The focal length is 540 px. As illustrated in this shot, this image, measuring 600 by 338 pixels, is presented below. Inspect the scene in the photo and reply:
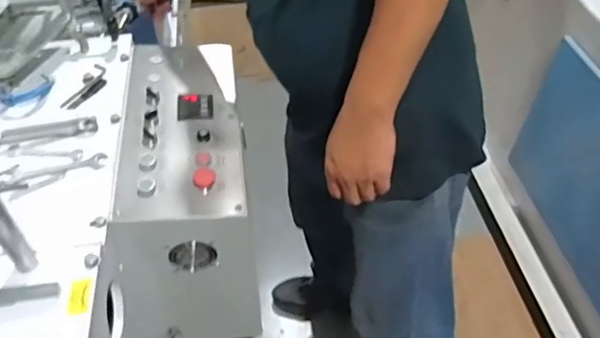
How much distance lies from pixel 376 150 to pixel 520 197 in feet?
3.568

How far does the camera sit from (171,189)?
928 millimetres

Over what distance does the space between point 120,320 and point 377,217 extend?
47.3 centimetres

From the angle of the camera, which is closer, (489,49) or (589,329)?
(589,329)

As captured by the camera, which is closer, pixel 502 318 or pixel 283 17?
pixel 283 17

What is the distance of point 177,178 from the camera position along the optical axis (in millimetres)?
943

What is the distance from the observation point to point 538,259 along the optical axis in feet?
4.819

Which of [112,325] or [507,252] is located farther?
[507,252]

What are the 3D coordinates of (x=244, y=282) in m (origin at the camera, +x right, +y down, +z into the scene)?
(-0.154, 0.307, 1.477)

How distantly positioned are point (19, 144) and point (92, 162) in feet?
0.526

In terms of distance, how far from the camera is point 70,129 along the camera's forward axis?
3.318ft

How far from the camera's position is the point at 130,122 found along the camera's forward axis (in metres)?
1.022

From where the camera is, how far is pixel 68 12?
113.1cm

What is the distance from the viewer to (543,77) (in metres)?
1.406

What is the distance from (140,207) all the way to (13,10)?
59.3cm

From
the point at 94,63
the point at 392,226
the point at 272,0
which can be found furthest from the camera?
the point at 94,63

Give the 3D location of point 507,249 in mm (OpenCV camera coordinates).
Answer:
(592, 229, 1582)

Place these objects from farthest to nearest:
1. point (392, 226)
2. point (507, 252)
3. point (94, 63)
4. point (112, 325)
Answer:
point (507, 252), point (94, 63), point (112, 325), point (392, 226)

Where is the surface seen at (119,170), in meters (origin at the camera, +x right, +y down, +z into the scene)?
(-0.321, 0.002, 0.945)

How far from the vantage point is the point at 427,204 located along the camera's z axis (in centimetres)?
77.4

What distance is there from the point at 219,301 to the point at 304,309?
234 millimetres

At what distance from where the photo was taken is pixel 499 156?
5.434 feet

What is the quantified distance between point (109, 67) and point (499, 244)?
46.18 inches
